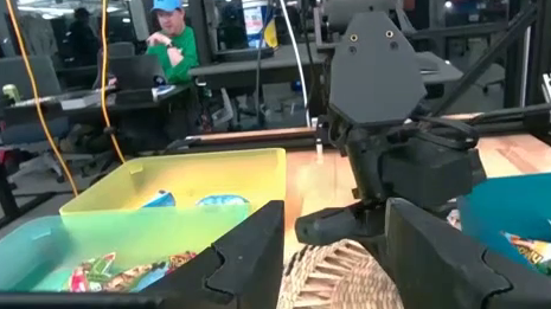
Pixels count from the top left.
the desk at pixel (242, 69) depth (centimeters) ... 111.0
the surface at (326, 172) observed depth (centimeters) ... 65.3
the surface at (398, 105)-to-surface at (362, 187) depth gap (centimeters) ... 7.6
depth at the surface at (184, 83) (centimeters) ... 245.0
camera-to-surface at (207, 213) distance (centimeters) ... 42.5
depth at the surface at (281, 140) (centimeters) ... 83.0
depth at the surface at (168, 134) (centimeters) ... 234.5
